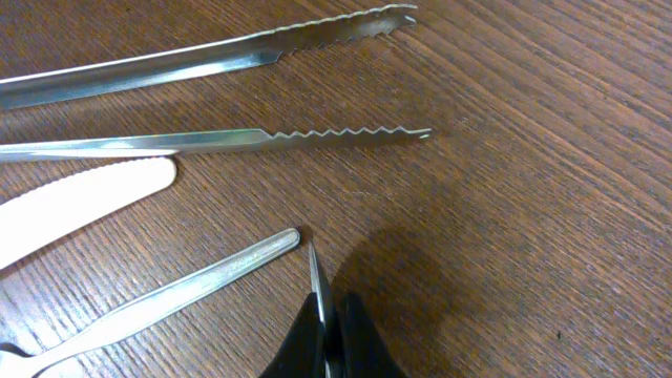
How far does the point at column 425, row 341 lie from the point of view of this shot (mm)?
It's roughly 98 mm from the lens.
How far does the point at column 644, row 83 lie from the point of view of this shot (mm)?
It's roughly 104 mm from the lens.
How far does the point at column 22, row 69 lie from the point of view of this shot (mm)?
It's roughly 143 mm from the lens.
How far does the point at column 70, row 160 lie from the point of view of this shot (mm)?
It's roughly 127 mm from the lens.
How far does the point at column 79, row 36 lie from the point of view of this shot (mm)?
It's roughly 143 mm from the lens.
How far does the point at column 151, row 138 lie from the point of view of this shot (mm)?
It's roughly 119 mm from the lens.
